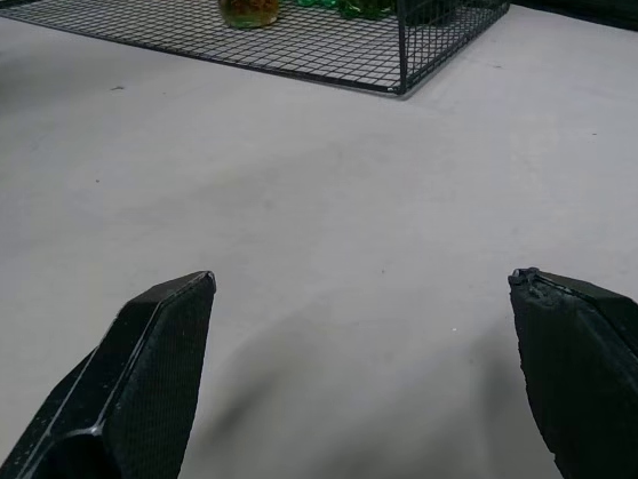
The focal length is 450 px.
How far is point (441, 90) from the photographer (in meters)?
0.275

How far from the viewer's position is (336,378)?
127 millimetres

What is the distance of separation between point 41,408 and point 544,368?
0.082 m

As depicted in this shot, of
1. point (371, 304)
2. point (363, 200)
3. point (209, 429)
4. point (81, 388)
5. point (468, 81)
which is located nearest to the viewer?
point (81, 388)

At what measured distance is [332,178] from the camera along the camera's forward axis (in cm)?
20.3

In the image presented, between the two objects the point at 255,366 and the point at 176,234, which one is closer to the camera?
the point at 255,366

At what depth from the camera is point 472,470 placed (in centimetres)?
10.6

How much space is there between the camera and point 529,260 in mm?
161

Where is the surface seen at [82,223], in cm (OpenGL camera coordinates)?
(-9.7, 0.7, -18.5)

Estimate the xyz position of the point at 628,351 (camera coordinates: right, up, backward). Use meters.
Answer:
(0.045, -0.016, -0.064)

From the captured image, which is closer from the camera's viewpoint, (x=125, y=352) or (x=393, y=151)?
(x=125, y=352)

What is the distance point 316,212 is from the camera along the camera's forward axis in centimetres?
18.4

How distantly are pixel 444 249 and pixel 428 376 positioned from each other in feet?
0.179

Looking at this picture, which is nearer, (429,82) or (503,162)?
(503,162)

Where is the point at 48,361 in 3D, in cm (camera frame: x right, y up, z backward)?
(-8.1, -3.7, -13.4)

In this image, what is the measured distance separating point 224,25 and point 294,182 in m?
0.276

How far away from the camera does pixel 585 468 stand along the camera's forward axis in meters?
0.070

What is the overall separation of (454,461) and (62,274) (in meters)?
0.142

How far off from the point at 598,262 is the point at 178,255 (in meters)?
0.151

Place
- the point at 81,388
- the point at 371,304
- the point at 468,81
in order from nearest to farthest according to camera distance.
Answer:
the point at 81,388 < the point at 371,304 < the point at 468,81

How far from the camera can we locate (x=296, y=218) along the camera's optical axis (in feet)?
0.595

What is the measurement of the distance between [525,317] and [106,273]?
0.137 m

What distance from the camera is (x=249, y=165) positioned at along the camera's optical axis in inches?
8.45
